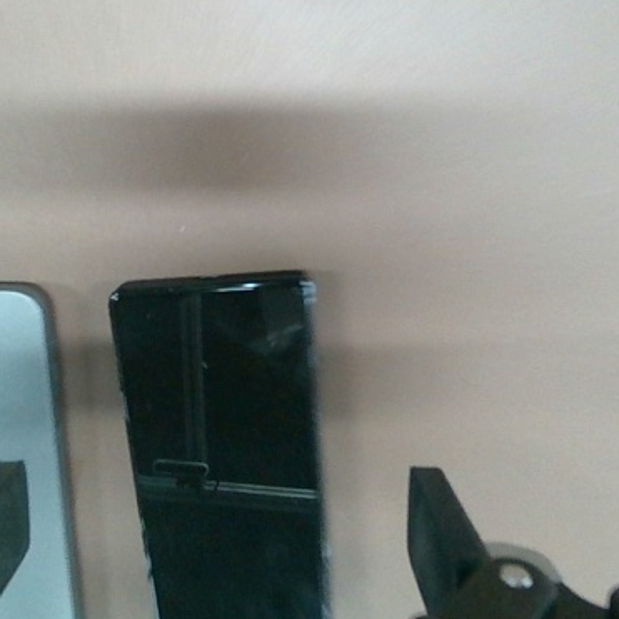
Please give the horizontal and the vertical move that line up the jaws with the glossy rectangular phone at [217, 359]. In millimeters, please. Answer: left: 6 and up: 15
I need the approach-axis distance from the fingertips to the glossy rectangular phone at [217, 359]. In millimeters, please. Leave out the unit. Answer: 57
